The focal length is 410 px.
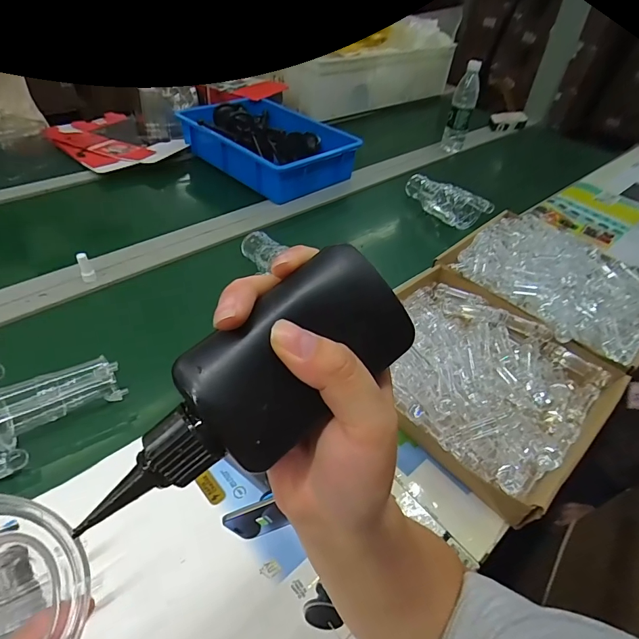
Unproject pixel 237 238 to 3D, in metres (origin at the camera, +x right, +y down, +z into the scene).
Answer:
(-0.158, -0.155, 0.788)

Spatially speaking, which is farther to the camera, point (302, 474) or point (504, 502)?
point (504, 502)

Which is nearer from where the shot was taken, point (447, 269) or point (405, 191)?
point (447, 269)

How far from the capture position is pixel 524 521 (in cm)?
42.0

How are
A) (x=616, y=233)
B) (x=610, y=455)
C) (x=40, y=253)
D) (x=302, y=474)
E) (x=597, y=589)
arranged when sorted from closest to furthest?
(x=302, y=474) < (x=597, y=589) < (x=610, y=455) < (x=616, y=233) < (x=40, y=253)

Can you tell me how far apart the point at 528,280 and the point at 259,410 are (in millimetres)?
633

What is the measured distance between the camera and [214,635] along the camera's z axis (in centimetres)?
34.3

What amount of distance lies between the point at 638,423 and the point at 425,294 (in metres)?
0.52

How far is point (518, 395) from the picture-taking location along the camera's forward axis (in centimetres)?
53.4

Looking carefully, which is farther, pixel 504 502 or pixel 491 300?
pixel 491 300

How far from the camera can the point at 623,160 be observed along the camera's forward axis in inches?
55.05

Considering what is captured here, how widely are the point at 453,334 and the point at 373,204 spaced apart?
1.818 ft

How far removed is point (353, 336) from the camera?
0.536ft

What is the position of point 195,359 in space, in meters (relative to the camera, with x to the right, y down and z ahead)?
(-0.047, 0.015, 0.155)

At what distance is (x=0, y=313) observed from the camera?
2.016ft

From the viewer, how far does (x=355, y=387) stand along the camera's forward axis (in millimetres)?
152

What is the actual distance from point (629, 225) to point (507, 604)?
1075 millimetres

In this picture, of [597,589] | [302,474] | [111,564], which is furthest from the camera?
[597,589]

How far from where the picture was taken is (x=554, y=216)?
0.99 meters

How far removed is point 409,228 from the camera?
98.7cm

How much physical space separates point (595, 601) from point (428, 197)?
0.79m

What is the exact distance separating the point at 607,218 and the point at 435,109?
0.92 metres

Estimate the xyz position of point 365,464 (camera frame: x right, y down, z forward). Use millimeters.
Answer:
(18, 56, 158)
